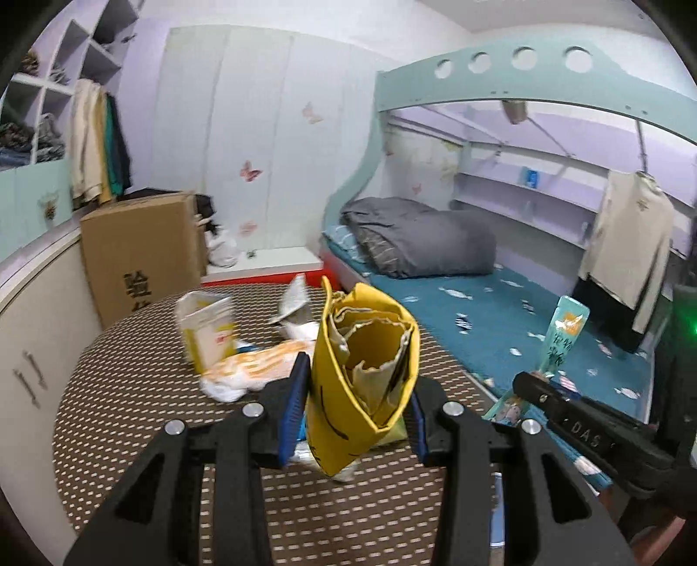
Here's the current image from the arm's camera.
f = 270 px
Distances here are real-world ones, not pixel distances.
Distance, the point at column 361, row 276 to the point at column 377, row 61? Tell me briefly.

Roughly 1.49 m in a straight line.

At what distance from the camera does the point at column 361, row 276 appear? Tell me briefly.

Roughly 1.37 m from the viewpoint.

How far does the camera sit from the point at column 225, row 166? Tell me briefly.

It's roughly 1.29 m from the lens.

